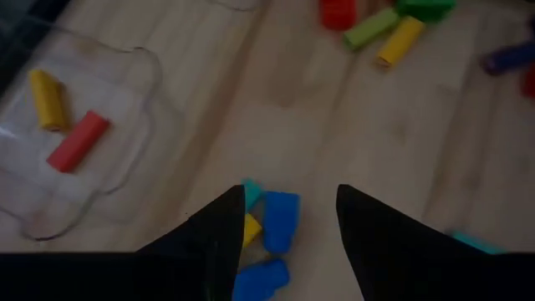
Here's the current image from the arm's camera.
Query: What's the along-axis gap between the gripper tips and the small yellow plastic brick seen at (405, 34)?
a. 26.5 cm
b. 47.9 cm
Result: a
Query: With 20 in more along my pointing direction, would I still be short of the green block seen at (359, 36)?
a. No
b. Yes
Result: a
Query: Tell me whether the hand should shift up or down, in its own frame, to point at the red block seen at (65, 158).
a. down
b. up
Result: a
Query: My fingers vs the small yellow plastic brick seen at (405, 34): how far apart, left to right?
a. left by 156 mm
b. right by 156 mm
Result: b
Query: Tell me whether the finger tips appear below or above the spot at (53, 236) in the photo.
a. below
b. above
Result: b
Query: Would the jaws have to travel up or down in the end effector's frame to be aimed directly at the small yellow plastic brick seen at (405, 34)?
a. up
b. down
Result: a
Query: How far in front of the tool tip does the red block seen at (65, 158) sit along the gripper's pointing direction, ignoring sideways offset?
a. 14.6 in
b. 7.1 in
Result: b
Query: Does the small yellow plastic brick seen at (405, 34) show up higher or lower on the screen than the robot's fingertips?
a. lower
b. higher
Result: b
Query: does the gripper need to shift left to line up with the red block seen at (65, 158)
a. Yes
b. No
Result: a
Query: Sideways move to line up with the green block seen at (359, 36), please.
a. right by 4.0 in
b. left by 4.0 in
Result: a
